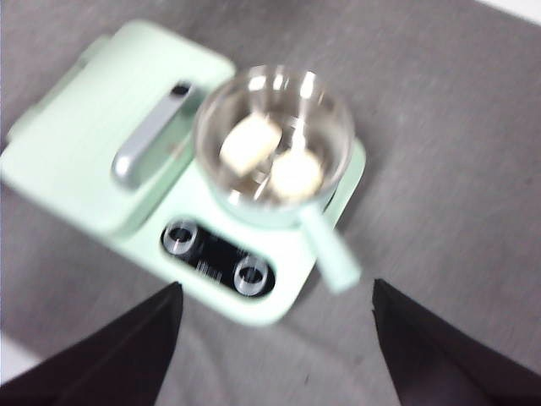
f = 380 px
The spot at pixel [277, 86] sits 15.9in from the camera.
From where the picture was taken, the spot at pixel [465, 390] is about 2.8in away.
Weighing the spot at pixel [519, 334] against the spot at pixel [498, 165] for camera distance, the nearer is the spot at pixel [519, 334].
From where the picture was taken, the spot at pixel [79, 179] is about 15.7in away.
Looking through the camera, the spot at pixel [63, 193] is about 15.5in away.
